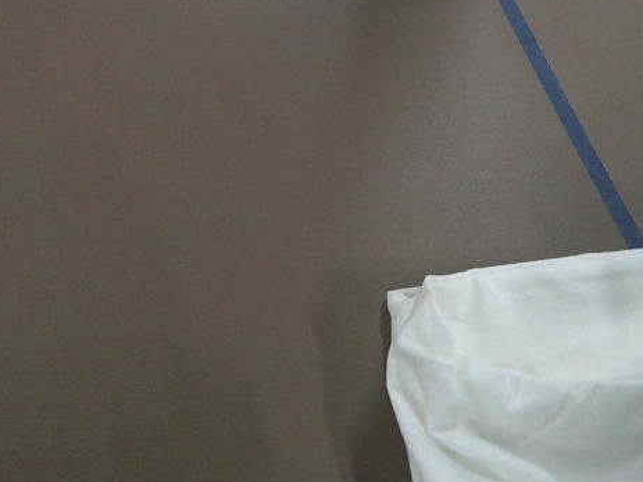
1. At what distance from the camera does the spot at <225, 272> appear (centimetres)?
31.1 cm, roughly.
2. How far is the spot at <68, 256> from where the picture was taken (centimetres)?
31.3 cm, roughly.
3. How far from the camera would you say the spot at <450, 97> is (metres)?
About 0.357 m.
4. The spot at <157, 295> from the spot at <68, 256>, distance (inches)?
Around 1.9 in, point to point.
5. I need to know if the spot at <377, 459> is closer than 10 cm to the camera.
no
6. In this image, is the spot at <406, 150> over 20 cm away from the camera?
yes
